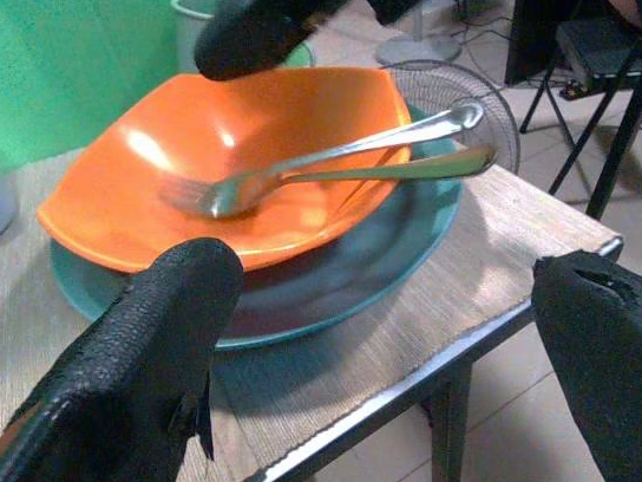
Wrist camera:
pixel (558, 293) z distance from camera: 8.7 centimetres
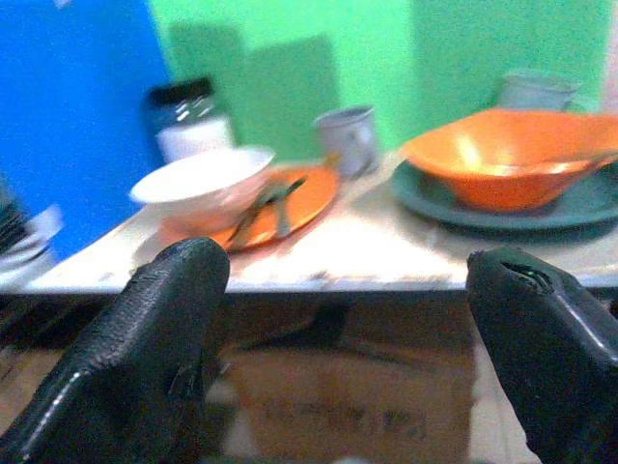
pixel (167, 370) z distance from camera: 6.7 centimetres
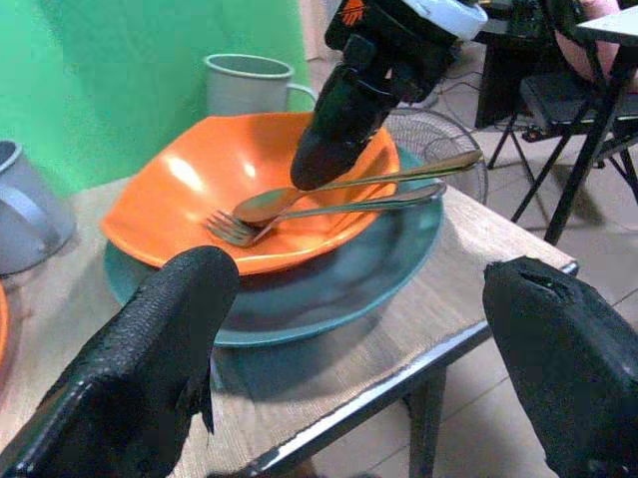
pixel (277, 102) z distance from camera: 36.5 centimetres
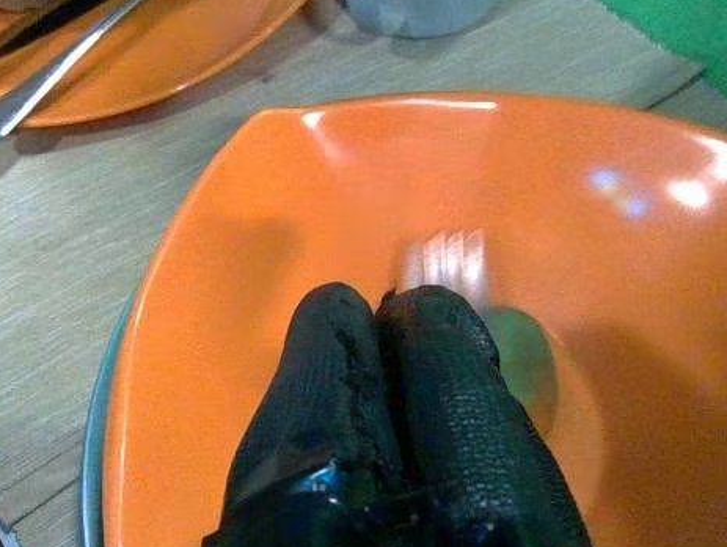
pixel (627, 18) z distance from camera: 28.8 centimetres
